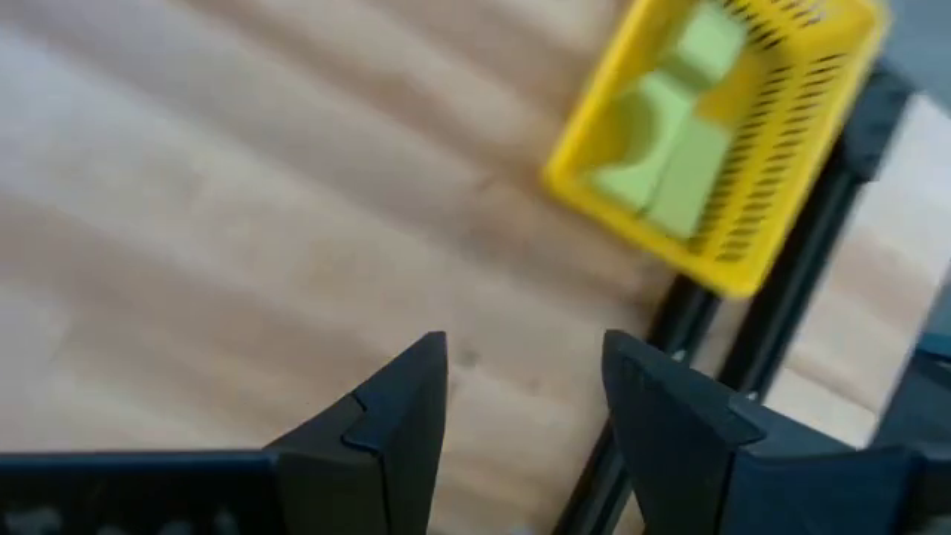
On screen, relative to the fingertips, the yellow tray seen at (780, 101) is higher.
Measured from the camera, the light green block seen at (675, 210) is 25 centimeters away.
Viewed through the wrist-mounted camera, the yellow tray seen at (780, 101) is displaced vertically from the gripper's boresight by 5 centimeters up.
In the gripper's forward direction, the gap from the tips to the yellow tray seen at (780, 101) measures 18 centimeters.
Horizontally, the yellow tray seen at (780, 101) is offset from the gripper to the right.
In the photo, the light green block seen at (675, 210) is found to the right of the gripper.
